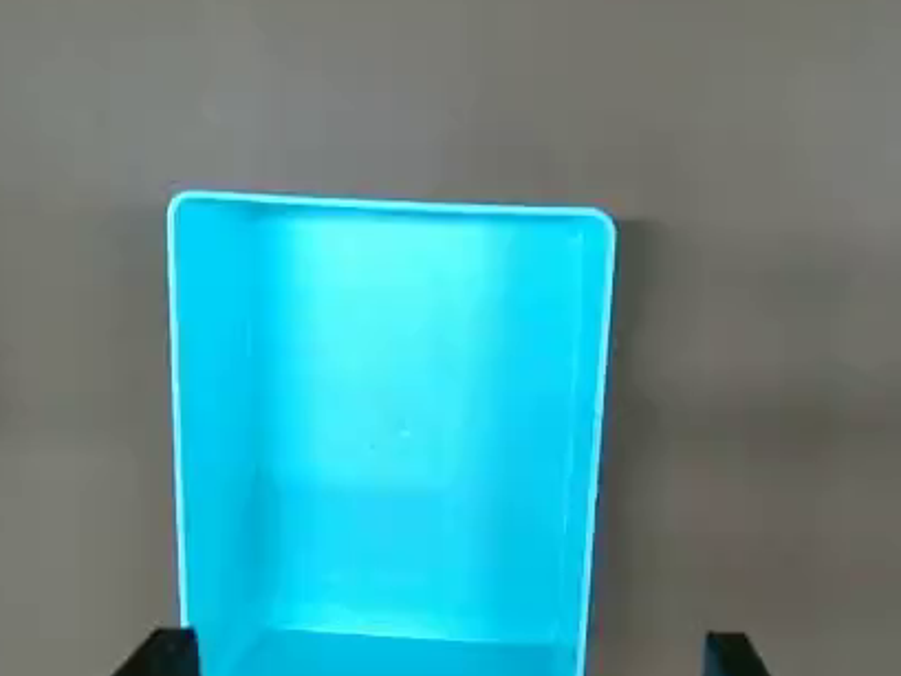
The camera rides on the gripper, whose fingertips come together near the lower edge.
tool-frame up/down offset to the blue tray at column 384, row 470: down: 74 mm
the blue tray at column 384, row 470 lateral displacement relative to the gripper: left: 80 mm
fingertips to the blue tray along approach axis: 426 mm
